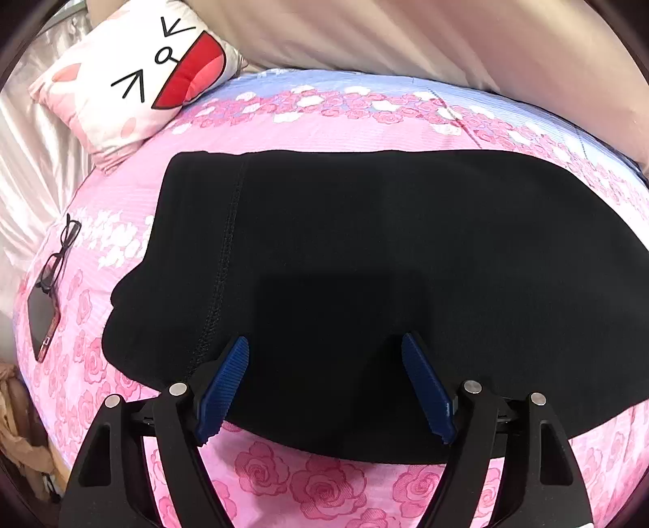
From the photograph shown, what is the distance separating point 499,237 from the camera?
0.125 m

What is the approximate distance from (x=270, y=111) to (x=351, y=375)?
32.8 cm

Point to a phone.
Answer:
(41, 321)

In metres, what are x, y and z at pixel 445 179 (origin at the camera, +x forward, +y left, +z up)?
(0.146, -0.080, 0.062)

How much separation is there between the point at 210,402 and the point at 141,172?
1.114 ft

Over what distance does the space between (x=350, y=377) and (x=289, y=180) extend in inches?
4.80

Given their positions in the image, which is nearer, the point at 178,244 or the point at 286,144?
the point at 178,244

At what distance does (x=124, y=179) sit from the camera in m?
0.262

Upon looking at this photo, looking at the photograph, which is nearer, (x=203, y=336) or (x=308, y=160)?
(x=203, y=336)

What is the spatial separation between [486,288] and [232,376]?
0.430ft

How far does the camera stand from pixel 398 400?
0.100 meters

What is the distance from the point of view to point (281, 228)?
143mm

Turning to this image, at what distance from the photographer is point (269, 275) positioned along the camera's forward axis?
13.3 centimetres

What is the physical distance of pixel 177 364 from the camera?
11.6 centimetres

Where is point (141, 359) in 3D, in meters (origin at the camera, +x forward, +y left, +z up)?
(0.118, 0.115, -0.055)

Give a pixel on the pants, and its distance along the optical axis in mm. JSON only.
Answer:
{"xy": [365, 264], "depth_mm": 129}

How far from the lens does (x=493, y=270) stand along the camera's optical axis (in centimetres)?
11.7

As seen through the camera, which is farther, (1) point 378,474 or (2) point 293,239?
(2) point 293,239

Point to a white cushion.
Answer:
[130,77]

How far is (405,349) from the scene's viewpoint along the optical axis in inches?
4.12
